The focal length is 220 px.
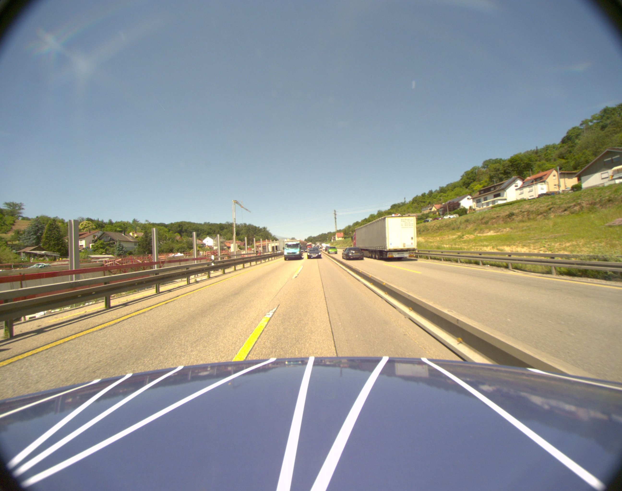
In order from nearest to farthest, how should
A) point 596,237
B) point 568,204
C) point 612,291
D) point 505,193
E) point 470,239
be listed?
1. point 612,291
2. point 596,237
3. point 470,239
4. point 568,204
5. point 505,193

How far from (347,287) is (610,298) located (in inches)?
283

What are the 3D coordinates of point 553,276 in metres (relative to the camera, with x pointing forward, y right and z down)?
(9.28, 10.24, 1.22)

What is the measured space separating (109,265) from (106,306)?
117 ft

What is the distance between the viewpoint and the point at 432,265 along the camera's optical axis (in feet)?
52.4

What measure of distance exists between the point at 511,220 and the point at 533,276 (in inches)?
1873

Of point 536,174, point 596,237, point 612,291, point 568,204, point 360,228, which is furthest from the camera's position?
point 536,174

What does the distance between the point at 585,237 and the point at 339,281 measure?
23.7 metres

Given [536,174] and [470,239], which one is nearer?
[470,239]

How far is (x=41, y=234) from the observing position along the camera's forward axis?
75342 mm

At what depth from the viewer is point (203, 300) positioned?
7.39 metres

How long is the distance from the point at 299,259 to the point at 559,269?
2200 centimetres

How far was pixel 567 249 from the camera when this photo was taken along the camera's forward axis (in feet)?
54.5

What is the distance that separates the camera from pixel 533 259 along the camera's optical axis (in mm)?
11206

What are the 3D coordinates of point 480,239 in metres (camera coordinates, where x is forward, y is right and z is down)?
(31.41, 24.21, -1.14)

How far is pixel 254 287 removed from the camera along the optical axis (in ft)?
30.0

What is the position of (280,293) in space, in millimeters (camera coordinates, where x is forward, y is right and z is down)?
(7998, -1175, 1651)

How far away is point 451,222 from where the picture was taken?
63.8 m

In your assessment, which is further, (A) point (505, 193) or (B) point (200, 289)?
(A) point (505, 193)

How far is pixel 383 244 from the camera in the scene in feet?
64.4

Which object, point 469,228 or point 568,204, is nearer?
point 568,204

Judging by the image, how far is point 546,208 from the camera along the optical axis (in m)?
39.8

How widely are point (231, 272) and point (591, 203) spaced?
5129 centimetres
